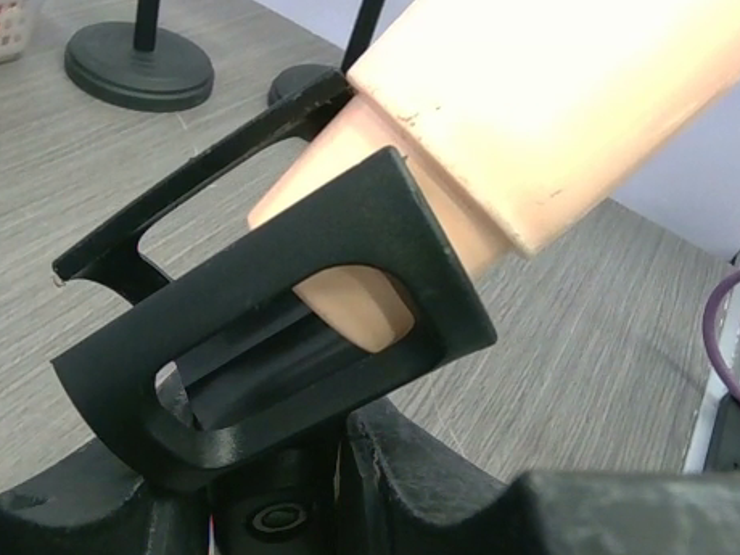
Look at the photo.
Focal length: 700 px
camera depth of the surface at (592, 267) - 52.2 cm.
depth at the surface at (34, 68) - 47.8 cm.
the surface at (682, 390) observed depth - 44.9 cm.
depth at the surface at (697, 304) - 53.2 cm.
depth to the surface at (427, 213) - 7.2 cm.
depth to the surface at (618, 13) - 7.1 cm.
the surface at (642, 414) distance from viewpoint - 41.8 cm.
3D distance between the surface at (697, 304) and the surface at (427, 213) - 51.4 cm.
